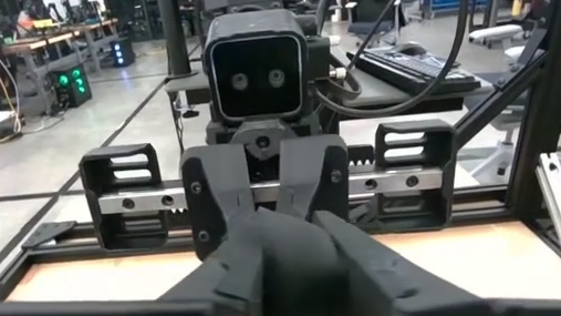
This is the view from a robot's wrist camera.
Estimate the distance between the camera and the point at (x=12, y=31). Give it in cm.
386.3cm

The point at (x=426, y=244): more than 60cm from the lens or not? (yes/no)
No

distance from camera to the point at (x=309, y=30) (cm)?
18.0cm

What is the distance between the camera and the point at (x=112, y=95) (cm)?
448.6cm

